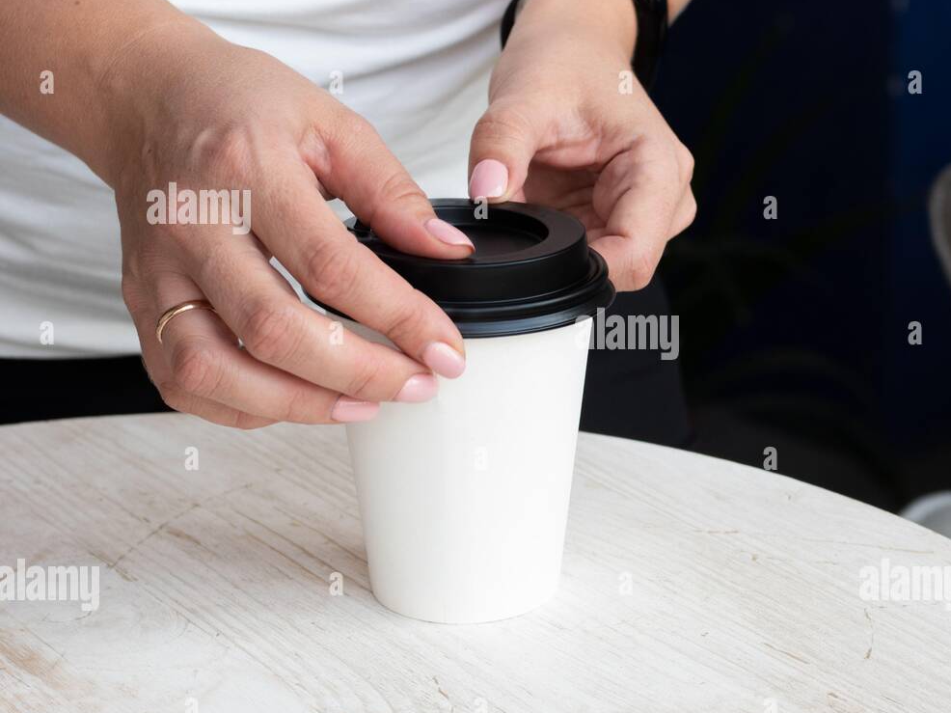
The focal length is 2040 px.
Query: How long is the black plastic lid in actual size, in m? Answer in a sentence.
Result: The longest measurement of the black plastic lid is around 0.085 m.
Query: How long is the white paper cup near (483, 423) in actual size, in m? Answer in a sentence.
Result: The longest measurement of the white paper cup near (483, 423) is around 0.124 m.
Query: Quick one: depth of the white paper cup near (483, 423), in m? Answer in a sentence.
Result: The depth of the white paper cup near (483, 423) is 0.591 m.
